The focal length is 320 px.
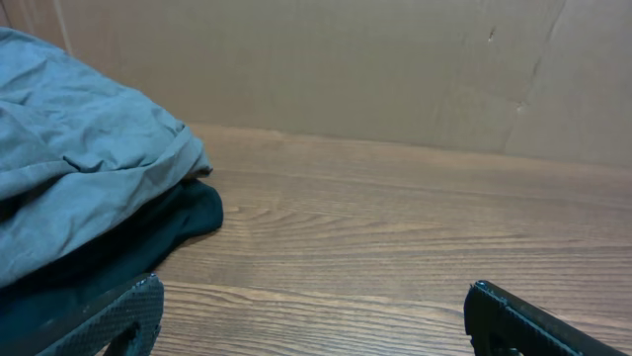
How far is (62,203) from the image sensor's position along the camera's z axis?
20.8cm

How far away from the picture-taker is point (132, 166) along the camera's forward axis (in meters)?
0.27

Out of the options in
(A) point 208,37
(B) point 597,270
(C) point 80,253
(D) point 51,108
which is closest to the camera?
(C) point 80,253

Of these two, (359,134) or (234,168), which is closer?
(234,168)

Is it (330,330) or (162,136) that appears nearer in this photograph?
(330,330)

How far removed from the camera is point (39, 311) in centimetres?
19.6

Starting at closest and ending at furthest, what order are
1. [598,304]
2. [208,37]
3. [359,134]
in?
[598,304] → [208,37] → [359,134]

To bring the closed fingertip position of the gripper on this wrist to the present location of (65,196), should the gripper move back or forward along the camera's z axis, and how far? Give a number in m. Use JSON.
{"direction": "forward", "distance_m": 0.116}

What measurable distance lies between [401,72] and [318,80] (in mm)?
147

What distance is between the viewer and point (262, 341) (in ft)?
0.83

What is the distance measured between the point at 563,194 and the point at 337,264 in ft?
1.38

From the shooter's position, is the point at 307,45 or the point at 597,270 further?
the point at 307,45

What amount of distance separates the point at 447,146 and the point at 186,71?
1.680ft

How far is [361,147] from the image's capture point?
0.59 meters

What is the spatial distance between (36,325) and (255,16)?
1.606 ft

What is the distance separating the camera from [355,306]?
0.957ft

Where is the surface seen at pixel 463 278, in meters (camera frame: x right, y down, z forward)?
(0.153, 0.104, 0.334)

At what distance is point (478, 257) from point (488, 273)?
24mm

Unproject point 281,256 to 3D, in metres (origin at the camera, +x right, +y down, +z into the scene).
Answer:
(-0.037, 0.081, 0.337)

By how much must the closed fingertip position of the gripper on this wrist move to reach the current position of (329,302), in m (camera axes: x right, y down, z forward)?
(0.012, 0.079, 0.198)

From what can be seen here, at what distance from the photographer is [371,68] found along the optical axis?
0.56 metres

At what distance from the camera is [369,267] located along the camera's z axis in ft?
1.10

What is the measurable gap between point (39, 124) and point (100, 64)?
379mm

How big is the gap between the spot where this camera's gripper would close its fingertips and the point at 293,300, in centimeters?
21.0

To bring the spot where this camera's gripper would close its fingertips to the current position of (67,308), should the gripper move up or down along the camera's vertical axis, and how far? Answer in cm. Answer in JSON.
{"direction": "down", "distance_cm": 5.1}

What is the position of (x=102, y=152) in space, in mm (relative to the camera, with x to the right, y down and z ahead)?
(-177, -21, 262)

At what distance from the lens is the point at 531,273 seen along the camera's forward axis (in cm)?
34.9
